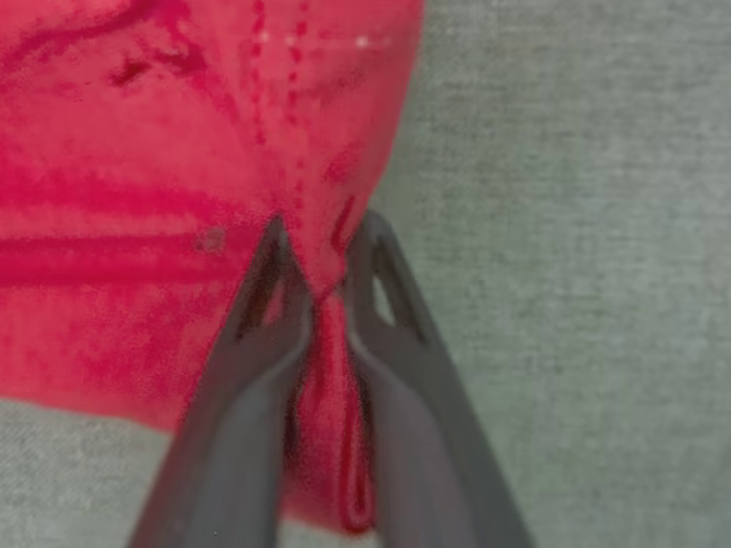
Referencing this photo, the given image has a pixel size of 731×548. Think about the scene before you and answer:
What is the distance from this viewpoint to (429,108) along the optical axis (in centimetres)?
11.1

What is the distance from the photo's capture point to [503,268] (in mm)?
118

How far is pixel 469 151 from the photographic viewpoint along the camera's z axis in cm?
11.3

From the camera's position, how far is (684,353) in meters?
0.12

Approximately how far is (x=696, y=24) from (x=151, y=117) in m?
0.08

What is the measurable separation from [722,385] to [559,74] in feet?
0.19

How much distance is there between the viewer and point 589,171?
4.53 inches

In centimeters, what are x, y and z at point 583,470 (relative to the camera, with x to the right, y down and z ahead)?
(3.6, 3.2, 12.8)

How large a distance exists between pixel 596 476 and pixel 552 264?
0.04 metres

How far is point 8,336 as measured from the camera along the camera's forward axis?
0.12 metres

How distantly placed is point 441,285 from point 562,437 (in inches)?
1.31

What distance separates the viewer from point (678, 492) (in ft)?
0.42

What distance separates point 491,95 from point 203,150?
0.148 feet

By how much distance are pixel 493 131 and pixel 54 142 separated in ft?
0.22

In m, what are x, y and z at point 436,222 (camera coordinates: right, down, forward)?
(0.011, -0.008, 0.116)

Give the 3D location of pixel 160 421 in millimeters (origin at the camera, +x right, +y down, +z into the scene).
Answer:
(-34, 24, 122)

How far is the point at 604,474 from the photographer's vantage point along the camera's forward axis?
128 millimetres

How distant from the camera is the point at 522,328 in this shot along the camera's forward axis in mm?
121
